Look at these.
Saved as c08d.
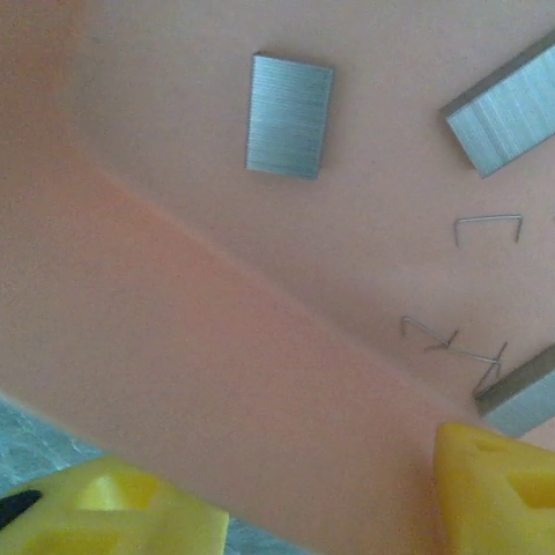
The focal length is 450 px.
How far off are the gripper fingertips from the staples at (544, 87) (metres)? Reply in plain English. Distance is 0.075 m.
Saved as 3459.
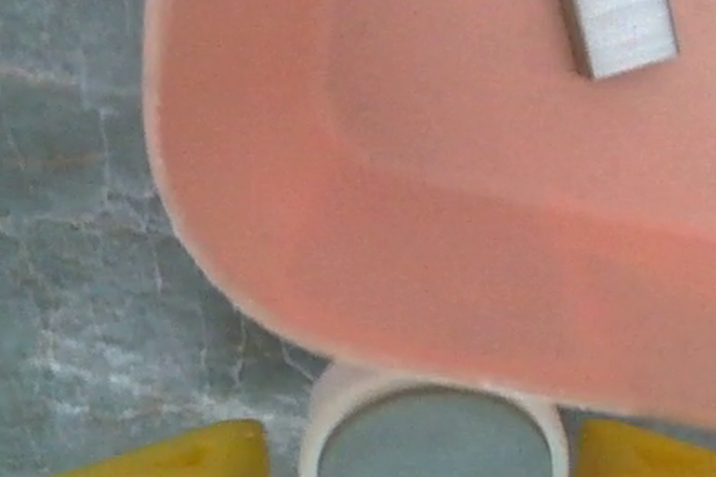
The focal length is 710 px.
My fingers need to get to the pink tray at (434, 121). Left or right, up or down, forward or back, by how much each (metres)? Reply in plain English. Move 0.002 m right, 0.037 m up and 0.026 m forward.
